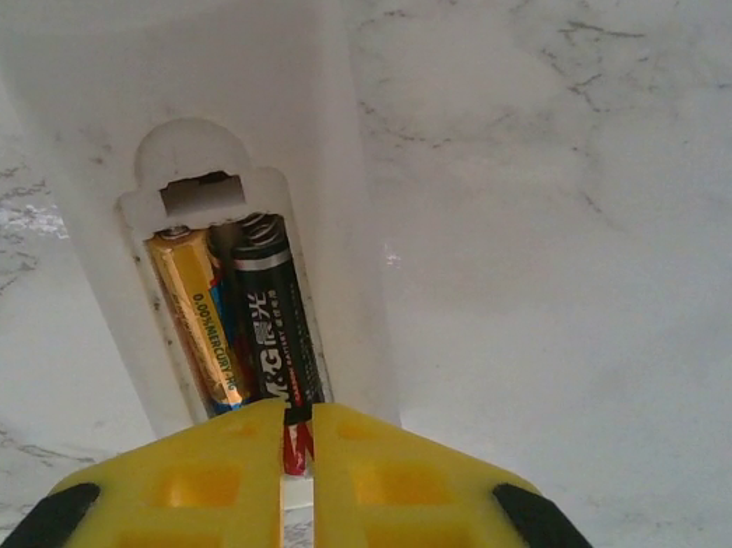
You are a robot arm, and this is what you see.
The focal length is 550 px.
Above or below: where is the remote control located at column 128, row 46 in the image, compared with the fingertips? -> above
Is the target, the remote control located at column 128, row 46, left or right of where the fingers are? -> left
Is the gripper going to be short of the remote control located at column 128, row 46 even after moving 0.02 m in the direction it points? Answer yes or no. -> no
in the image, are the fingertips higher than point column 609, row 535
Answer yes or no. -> yes
